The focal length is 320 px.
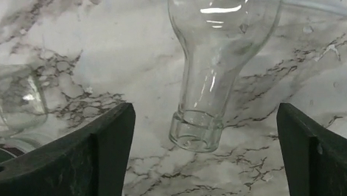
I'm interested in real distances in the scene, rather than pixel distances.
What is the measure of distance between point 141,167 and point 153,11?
119 mm

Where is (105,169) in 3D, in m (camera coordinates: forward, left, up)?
(0.118, 0.023, -0.025)

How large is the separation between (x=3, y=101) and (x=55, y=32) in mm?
82

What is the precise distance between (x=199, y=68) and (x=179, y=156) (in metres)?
0.07

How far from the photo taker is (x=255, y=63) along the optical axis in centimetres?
20.9

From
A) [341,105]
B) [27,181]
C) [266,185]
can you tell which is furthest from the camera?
[266,185]

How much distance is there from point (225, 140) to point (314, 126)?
12.0 cm

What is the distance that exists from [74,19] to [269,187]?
19.5 cm

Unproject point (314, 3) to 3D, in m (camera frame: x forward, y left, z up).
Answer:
(0.188, -0.089, 0.060)

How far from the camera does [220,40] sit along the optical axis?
0.700 ft

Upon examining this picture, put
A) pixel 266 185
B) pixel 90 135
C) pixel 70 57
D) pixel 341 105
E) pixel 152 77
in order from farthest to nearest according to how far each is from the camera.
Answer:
pixel 70 57 → pixel 152 77 → pixel 266 185 → pixel 341 105 → pixel 90 135

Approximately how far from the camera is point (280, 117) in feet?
0.46

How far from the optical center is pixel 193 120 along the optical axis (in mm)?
233

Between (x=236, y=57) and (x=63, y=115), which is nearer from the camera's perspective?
(x=236, y=57)

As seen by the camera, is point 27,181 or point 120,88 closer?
point 27,181

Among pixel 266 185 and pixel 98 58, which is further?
pixel 98 58

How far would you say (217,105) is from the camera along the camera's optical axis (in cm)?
22.4

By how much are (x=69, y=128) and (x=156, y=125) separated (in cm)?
7.9

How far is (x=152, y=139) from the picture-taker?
0.25 meters

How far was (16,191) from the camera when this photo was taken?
0.07 meters

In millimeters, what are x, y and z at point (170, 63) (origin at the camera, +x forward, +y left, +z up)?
(234, 2, 25)

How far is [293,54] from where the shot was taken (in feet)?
0.65

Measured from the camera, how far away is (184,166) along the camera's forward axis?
9.53 inches
